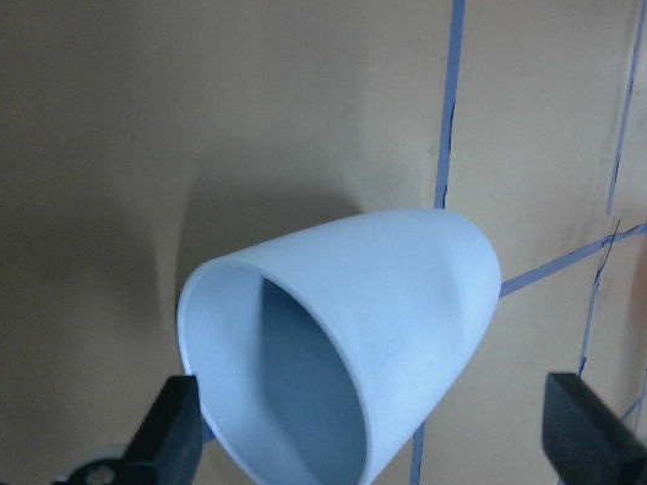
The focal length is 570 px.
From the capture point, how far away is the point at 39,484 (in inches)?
6.70

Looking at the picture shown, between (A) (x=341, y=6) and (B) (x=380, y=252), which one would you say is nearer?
(B) (x=380, y=252)

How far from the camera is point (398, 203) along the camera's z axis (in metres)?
0.259

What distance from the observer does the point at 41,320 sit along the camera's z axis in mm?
159

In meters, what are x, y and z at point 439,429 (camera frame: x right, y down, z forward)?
(0.068, 0.111, 0.338)

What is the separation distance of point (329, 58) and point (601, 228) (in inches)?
12.93

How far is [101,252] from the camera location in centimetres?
16.7

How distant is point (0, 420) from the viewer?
0.518ft

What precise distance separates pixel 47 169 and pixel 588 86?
341 millimetres

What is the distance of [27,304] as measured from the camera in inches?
6.14

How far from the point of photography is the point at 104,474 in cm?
9.8

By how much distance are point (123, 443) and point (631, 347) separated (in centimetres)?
57.2

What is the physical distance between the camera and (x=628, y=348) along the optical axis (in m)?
0.595

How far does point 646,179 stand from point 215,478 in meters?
0.456

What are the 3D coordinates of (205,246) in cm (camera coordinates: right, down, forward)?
(-3.9, 0.1, 19.2)

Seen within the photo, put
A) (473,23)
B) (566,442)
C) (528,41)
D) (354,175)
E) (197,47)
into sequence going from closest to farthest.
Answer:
(566,442), (197,47), (354,175), (473,23), (528,41)

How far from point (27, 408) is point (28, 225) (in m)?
0.053

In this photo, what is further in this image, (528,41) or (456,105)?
(528,41)

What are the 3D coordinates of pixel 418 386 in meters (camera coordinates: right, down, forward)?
(0.027, 0.041, 0.163)

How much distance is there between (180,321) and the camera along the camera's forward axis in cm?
18.5

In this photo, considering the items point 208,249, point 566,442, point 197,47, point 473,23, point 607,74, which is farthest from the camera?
point 607,74

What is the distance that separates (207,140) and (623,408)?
2.074 ft

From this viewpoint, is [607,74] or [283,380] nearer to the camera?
[283,380]
